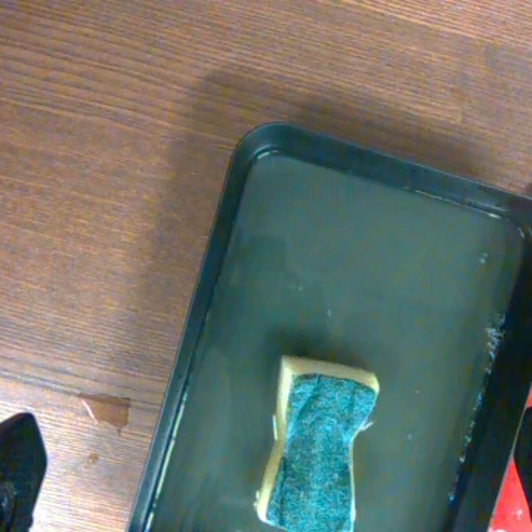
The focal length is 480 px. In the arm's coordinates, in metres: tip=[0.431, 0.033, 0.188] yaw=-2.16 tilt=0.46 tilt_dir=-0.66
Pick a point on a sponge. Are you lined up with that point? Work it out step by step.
Sponge: pixel (327, 398)
Going straight down, the gripper lands at: (271, 323)
Error right in the picture ≈ 0.031 m
Error up in the picture ≈ -0.039 m
Picture right, in the arm's axes = (cos(yaw), sin(yaw)) = (cos(-2.16), sin(-2.16)) = (-0.556, -0.831)
Picture up, in the arm's axes = (-sin(yaw), cos(yaw)) = (0.831, -0.556)
Move = error right × picture right + error up × picture up = 0.031 × (-0.556, -0.831) + (-0.039) × (0.831, -0.556) = (-0.050, -0.004) m
New position = tip + move = (0.431, 0.033) + (-0.050, -0.004) = (0.381, 0.029) m
Length of the move = √((-0.050)² + (-0.004)²) = 0.050 m
Lined up (within 0.02 m)? 0.050 ≥ 0.02, so no
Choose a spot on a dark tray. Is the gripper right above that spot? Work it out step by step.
Dark tray: pixel (395, 263)
Going straight down, the gripper lands at: (271, 323)
Error right in the picture ≈ 0.074 m
Error up in the picture ≈ 0.036 m
Picture right, in the arm's axes = (cos(yaw), sin(yaw)) = (cos(-2.16), sin(-2.16)) = (-0.556, -0.831)
Picture up, in the arm's axes = (-sin(yaw), cos(yaw)) = (0.831, -0.556)
Move = error right × picture right + error up × picture up = 0.074 × (-0.556, -0.831) + 0.036 × (0.831, -0.556) = (-0.011, -0.082) m
New position = tip + move = (0.431, 0.033) + (-0.011, -0.082) = (0.420, -0.049) m
Length of the move = √((-0.011)² + (-0.082)²) = 0.083 m
Lined up (within 0.02 m)? 0.083 ≥ 0.02, so no
